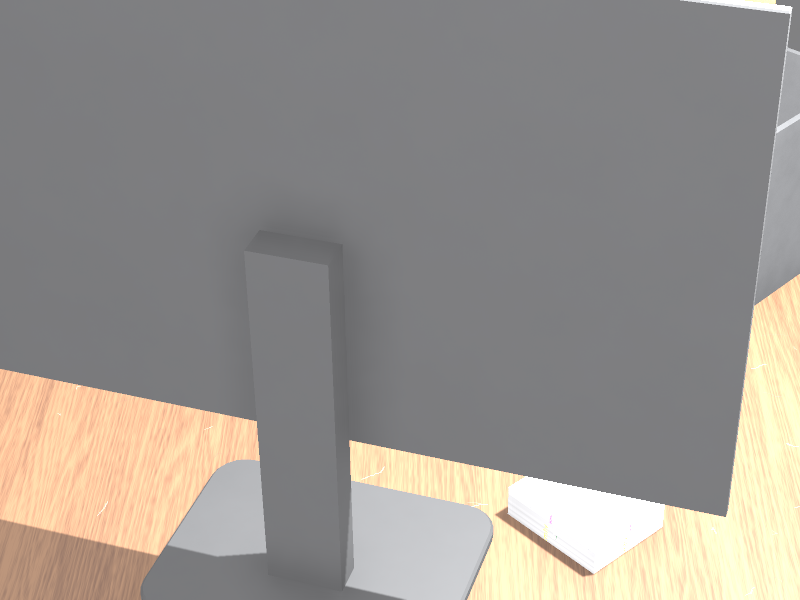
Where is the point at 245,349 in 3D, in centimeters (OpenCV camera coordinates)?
(-10.2, 3.3, 112.4)

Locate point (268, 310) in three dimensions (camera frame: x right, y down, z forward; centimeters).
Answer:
(-8.2, 0.7, 106.5)

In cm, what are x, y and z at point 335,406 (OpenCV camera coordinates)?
(-4.1, 6.8, 109.4)

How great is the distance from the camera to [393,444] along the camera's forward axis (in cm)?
112.8

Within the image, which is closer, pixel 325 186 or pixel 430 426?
pixel 325 186

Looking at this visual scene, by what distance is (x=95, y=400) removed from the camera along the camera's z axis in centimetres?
138.1

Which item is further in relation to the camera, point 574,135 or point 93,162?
point 93,162

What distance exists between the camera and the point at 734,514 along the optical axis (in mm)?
1258

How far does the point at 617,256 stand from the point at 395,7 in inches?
7.60

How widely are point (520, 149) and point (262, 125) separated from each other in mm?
160

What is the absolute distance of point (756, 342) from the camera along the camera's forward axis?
1.44m

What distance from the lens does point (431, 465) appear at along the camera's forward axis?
1309mm

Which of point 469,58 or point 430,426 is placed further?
point 430,426

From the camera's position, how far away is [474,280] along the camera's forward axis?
1034 mm

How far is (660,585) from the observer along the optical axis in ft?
3.93

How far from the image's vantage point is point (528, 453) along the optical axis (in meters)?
1.09

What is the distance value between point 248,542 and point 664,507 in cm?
30.8

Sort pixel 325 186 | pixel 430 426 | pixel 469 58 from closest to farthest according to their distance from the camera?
1. pixel 469 58
2. pixel 325 186
3. pixel 430 426

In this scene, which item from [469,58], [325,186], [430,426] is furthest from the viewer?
[430,426]

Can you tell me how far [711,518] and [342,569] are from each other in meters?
0.28

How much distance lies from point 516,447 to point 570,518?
14.3cm

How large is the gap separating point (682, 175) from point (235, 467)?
487 mm

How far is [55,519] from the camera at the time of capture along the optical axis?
4.142ft
